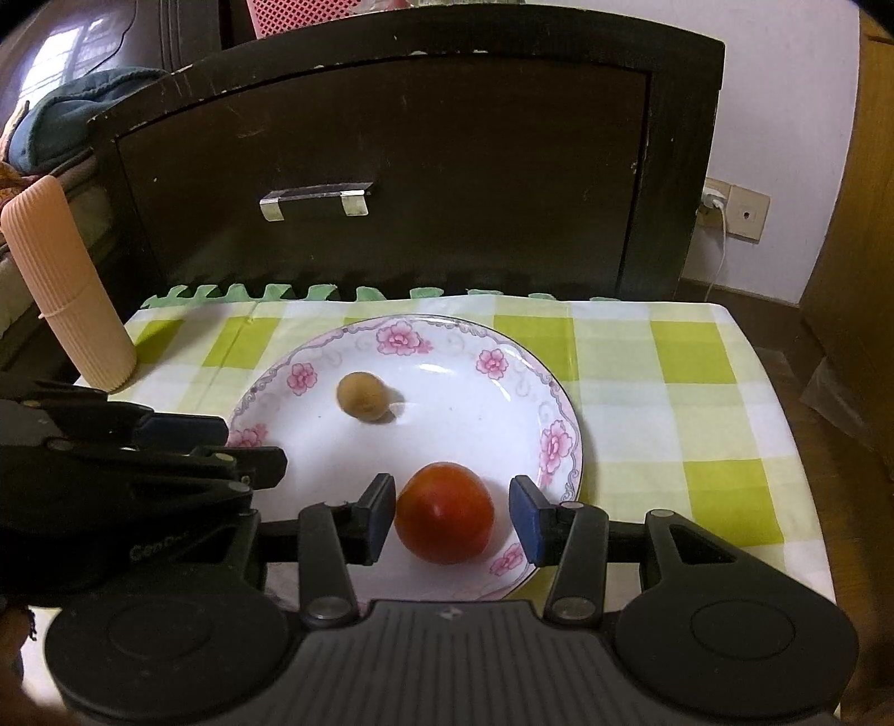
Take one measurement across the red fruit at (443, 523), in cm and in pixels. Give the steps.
True size ≈ 4.4 cm
Endpoints: (438, 564), (453, 462)
Size in the image = √((453 − 438)² + (564 − 462)²) = 103 px
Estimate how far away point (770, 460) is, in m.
0.192
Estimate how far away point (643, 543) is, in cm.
8.3
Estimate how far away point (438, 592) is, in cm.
16.2
